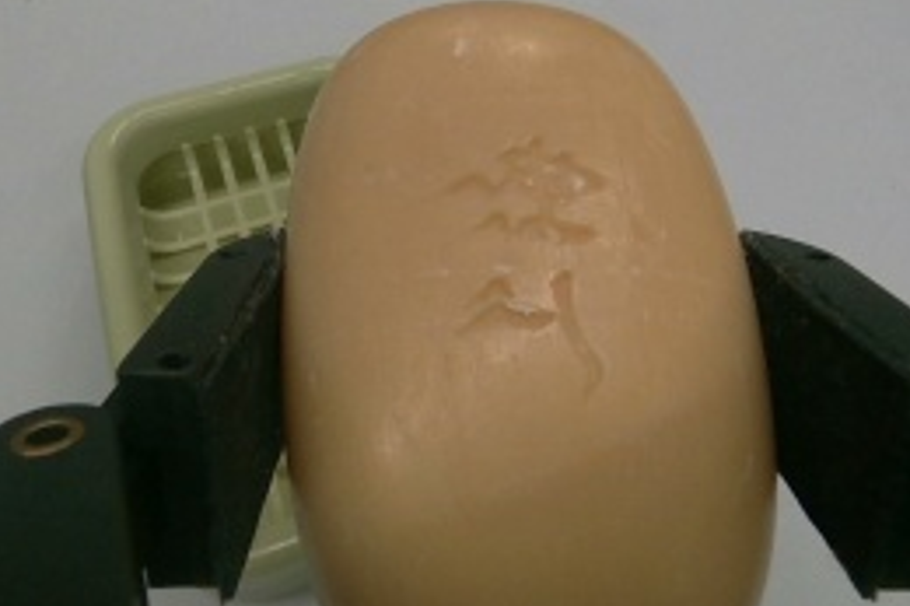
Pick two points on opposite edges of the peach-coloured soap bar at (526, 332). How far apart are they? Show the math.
True size ≈ 5.2 cm
Endpoints: (285, 332), (757, 332)
Size in pixels = 757 - 285 = 472 px
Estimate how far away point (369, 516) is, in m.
0.073
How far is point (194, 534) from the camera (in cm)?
7.0
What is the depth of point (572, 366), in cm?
7.4
